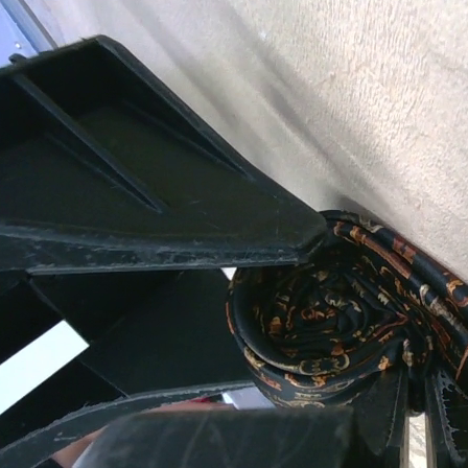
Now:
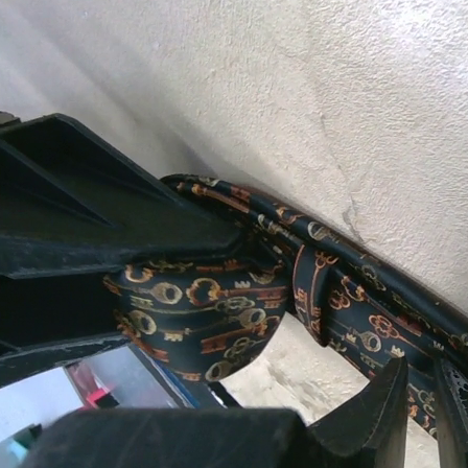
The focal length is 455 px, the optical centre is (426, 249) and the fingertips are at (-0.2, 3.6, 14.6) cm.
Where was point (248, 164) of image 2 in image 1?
[365, 190]
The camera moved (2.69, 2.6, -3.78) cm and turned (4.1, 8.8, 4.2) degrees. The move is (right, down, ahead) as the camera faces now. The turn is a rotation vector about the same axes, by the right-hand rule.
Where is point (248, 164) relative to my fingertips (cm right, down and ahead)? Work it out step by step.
In image 1: (365, 190)
Lens distortion: small
Without the rotation = (365, 190) rotated by (-4.1, -8.8, -4.2) degrees = (289, 229)
Shift in y = 229 - 164 = 65 px
Pixels from centre = 229 - 249 = -20 px
Depth = (focal length · move down - pixels from centre · move ahead) / shift = (455 · 2.6 - (-20) · (-3.78)) / 65 = (1183 - 75.6) / 65 = 1107.4 / 65 = 17.0 cm
Right of the camera = (x - centre x) · depth / focal length = (248 - 426) · 17.0 / 455 = -6.7 cm
Down from the camera = (y - centre y) · depth / focal length = (164 - 249) · 17.0 / 455 = -3.2 cm
From the fingertips = (right, down, depth) - fingertips = (-6.7, -3.2, 17.0) - (-0.2, 3.6, 14.6) = (-6.5, -6.8, 2.4) cm
Is that point where the fingertips would close? no
